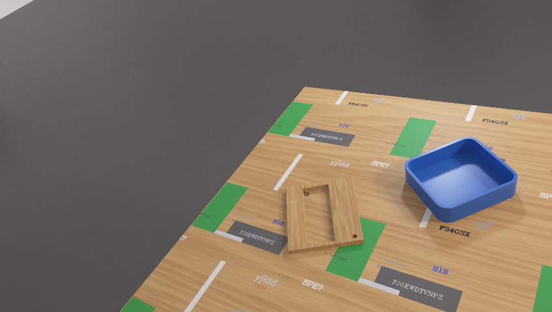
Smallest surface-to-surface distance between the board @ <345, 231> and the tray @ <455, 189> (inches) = 3.4 inches
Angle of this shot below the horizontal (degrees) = 39°
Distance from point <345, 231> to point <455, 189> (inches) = 7.4 inches
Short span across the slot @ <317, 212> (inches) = 1.8 inches
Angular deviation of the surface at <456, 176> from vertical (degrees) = 90°
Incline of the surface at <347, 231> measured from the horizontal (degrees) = 0°
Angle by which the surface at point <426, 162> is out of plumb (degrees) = 0°
